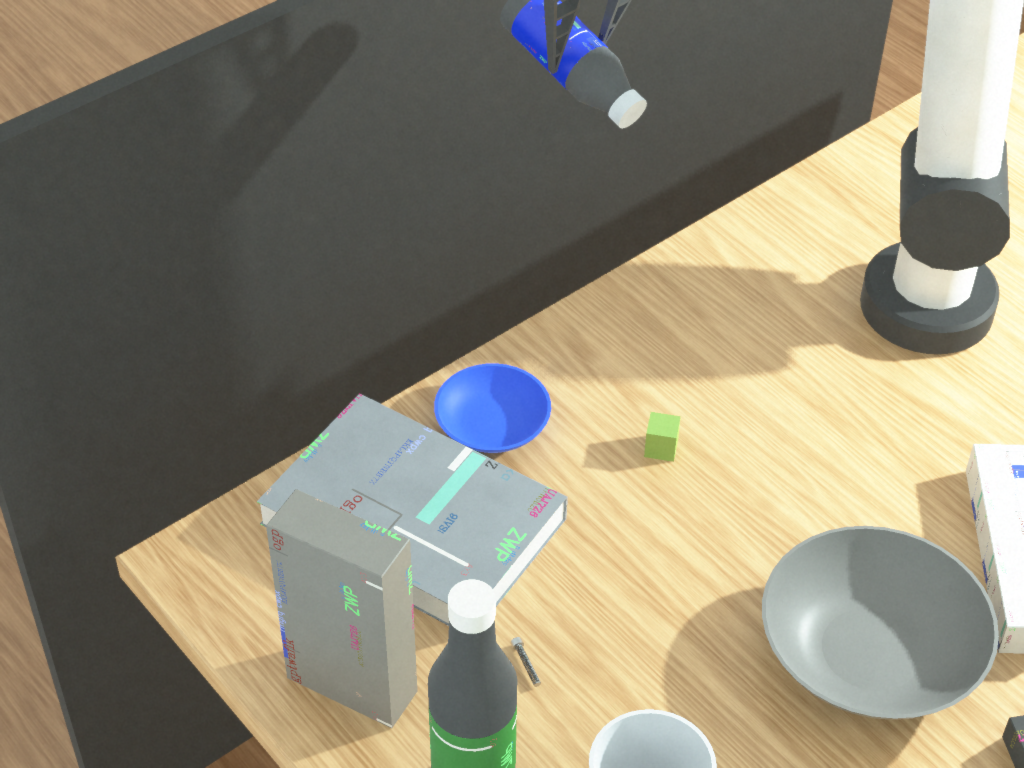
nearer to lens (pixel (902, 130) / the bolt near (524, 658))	the bolt near (524, 658)
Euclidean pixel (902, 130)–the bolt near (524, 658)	74 cm
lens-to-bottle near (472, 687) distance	122 cm
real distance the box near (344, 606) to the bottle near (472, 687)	13 cm
